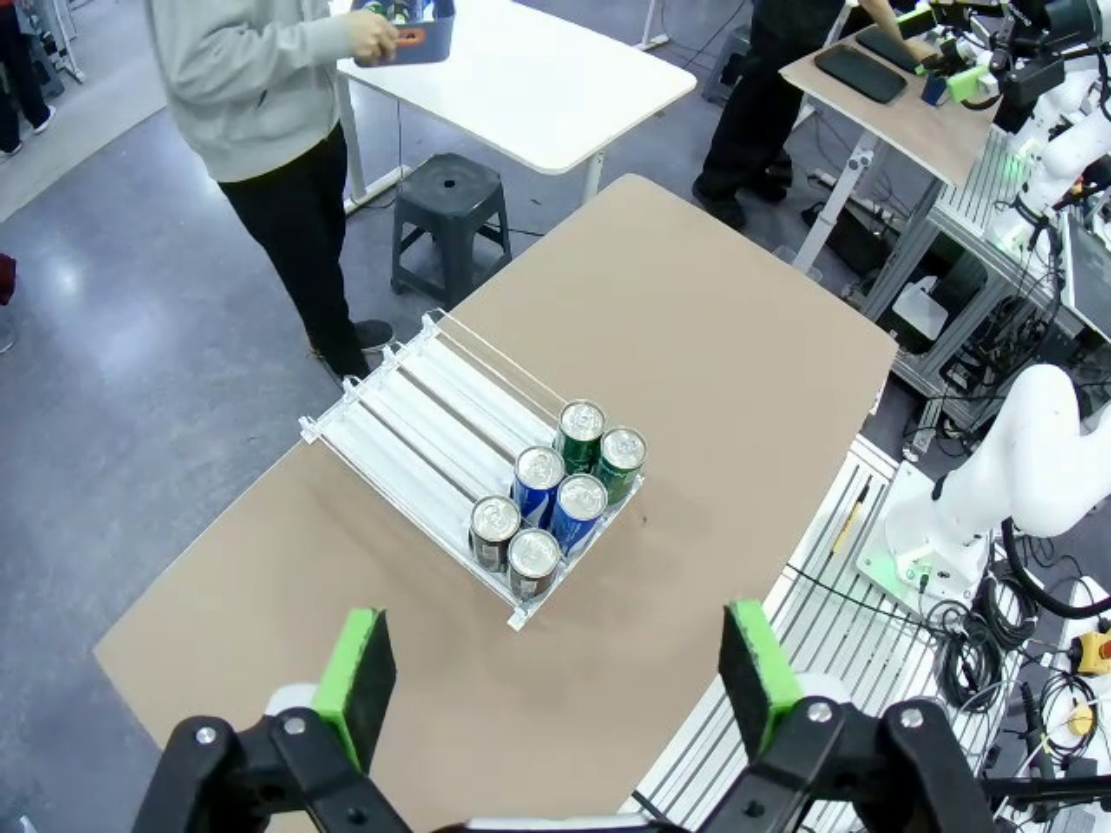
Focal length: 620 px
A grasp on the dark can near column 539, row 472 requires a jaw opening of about 0.045 m.
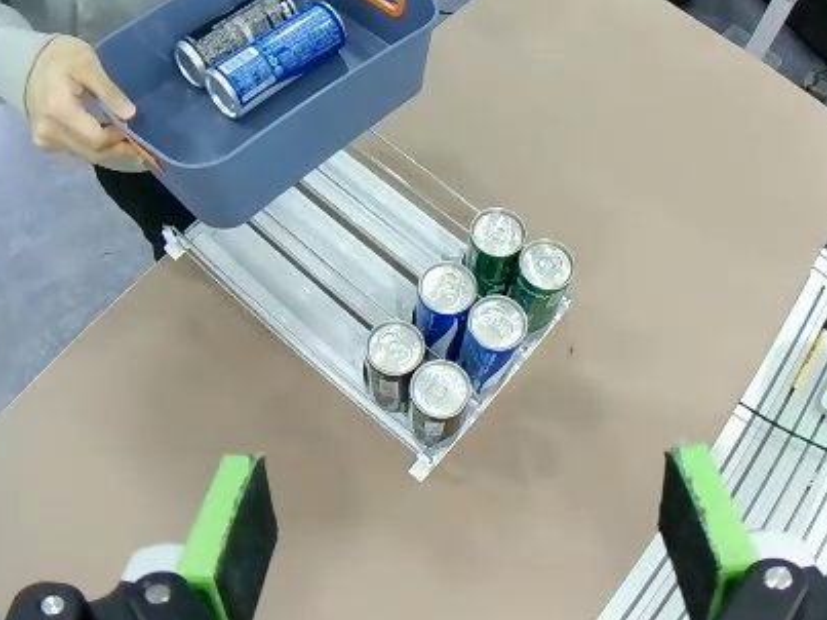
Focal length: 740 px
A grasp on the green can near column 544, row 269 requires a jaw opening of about 0.047 m.
